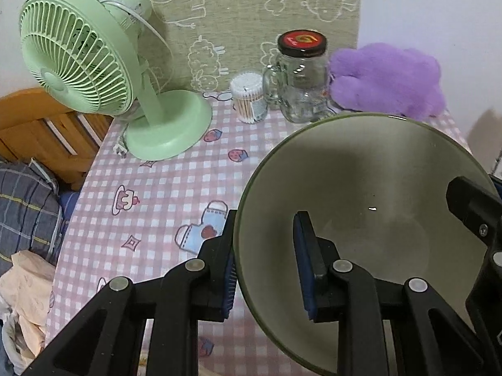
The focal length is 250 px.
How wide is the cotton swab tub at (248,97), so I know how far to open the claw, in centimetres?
5.2 centimetres
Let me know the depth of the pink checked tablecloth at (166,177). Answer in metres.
0.374 metres
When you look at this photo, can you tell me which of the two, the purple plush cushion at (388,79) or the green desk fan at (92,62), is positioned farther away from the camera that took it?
the purple plush cushion
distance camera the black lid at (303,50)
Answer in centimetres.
31.7 centimetres
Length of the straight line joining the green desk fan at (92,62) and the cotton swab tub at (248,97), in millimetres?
239 millimetres
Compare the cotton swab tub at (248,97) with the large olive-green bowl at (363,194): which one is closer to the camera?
the large olive-green bowl
